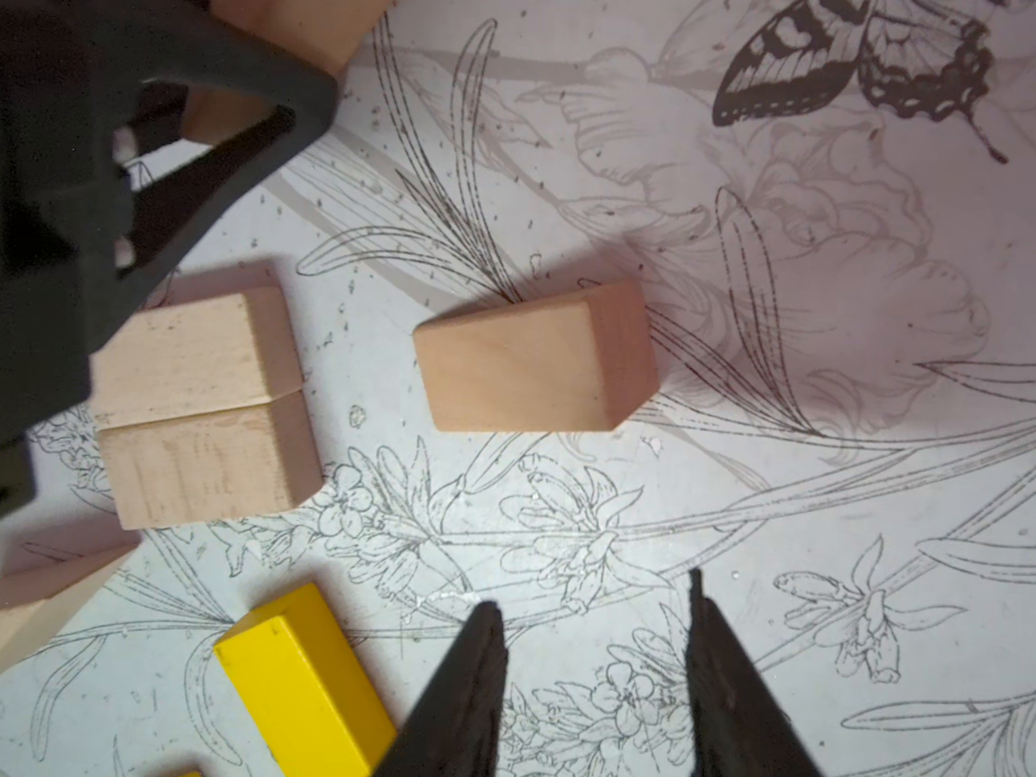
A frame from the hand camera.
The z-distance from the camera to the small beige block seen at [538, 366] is 5 inches.
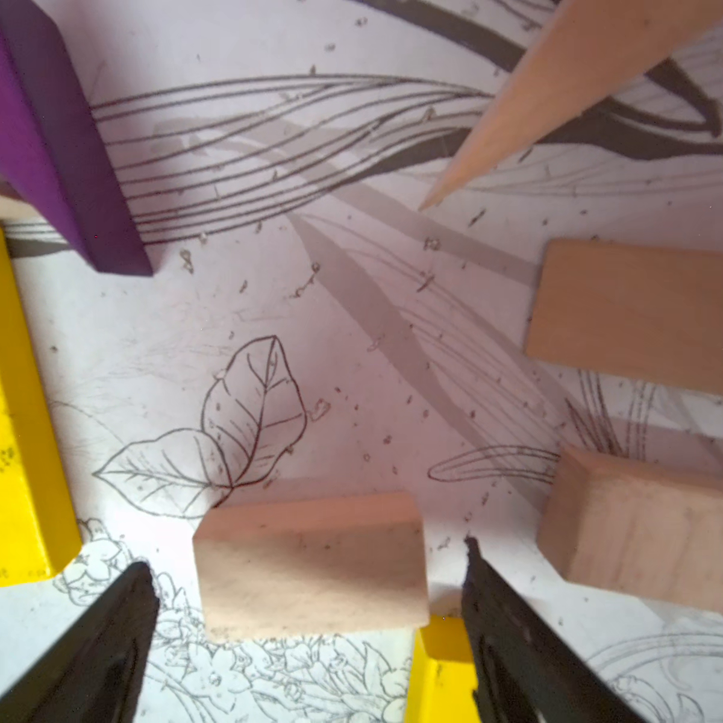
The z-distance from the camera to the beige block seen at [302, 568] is 4 inches.
